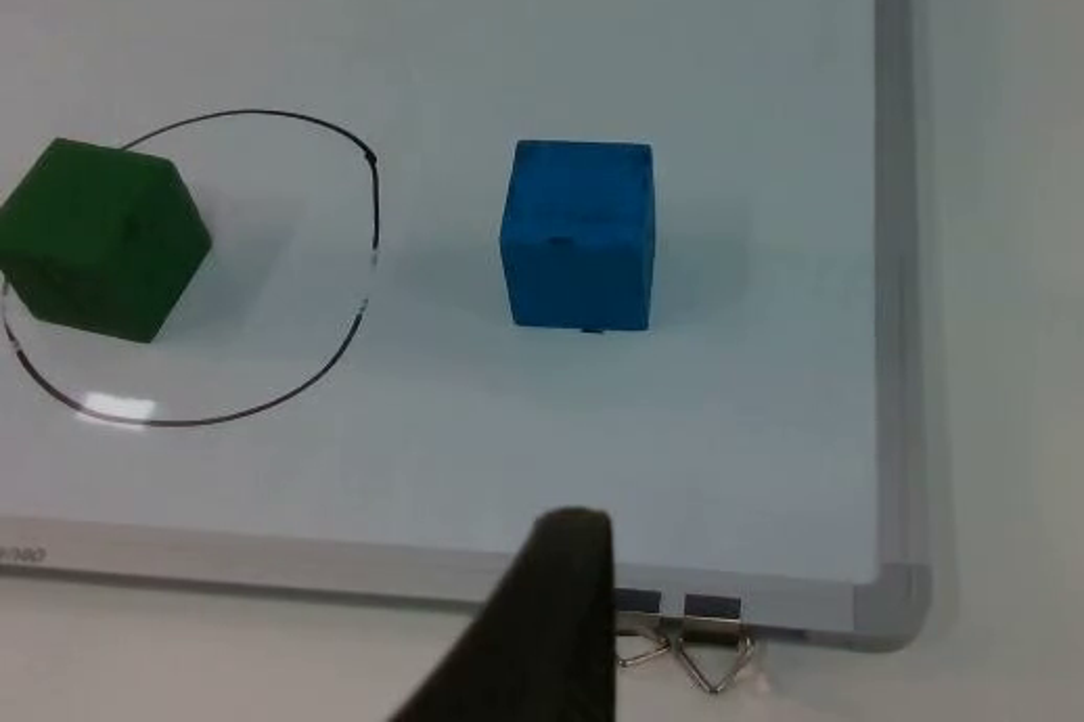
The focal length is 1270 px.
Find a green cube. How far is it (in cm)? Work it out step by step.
Pixel: (105, 239)
Endpoints: (83, 330), (121, 152)
Span in pixels = sqrt((121 - 83)^2 + (330 - 152)^2) = 182 px
True span: about 6.6 cm
Depth = focal length * true span / span in pixels = 1270 * 6.6 / 182 = 46.1 cm
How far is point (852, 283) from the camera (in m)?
0.48
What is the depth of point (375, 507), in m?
0.42
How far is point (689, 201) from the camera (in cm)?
50.7
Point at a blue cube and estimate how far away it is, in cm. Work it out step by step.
Pixel: (578, 218)
Endpoints: (577, 143), (577, 327)
Span in pixels = 327 - 143 = 184 px
True span: about 6.6 cm
Depth = focal length * true span / span in pixels = 1270 * 6.6 / 184 = 45.6 cm
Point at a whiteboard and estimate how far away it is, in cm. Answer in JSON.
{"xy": [342, 51], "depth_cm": 57.4}
